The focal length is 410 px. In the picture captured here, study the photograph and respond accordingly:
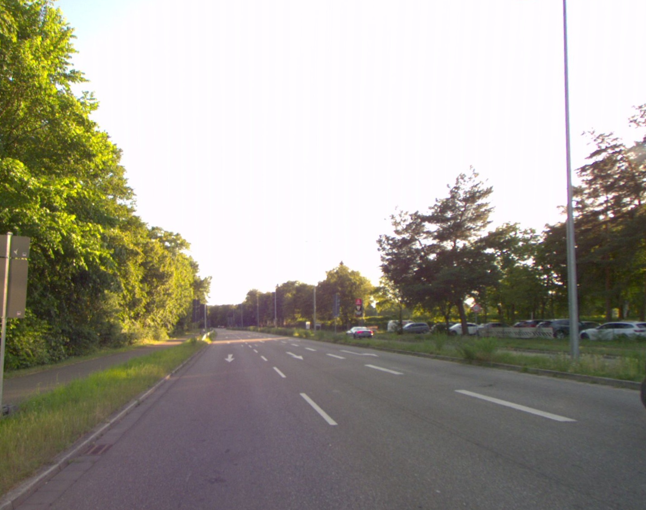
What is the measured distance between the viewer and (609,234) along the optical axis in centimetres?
4265

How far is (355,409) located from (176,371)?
8261 mm

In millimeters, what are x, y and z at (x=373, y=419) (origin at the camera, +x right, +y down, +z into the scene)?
(841, 2829, 7023)

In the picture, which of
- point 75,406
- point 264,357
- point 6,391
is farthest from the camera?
point 264,357

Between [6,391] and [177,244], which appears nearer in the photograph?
[6,391]

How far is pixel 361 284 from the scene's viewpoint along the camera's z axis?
3162 inches

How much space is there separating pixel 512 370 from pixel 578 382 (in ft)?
7.44

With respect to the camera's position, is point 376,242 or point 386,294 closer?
point 376,242

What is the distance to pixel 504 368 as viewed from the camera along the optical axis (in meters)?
13.2

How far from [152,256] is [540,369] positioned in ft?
101

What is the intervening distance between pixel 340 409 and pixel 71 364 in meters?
12.6

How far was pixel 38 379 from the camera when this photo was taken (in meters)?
10.6

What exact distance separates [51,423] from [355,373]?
957cm

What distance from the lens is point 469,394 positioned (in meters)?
9.56

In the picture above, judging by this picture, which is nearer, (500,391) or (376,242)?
(500,391)

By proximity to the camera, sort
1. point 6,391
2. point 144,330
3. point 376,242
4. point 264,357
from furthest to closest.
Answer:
point 376,242
point 144,330
point 264,357
point 6,391

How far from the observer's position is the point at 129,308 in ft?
86.5

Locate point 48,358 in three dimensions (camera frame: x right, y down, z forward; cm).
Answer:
(-1050, 381, 1372)

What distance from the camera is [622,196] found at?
43.3 m

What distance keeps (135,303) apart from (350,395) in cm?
2218

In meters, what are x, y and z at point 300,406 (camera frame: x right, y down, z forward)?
(-0.48, 3.06, 8.07)

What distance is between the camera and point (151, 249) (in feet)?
114

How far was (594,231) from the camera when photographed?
47213 millimetres
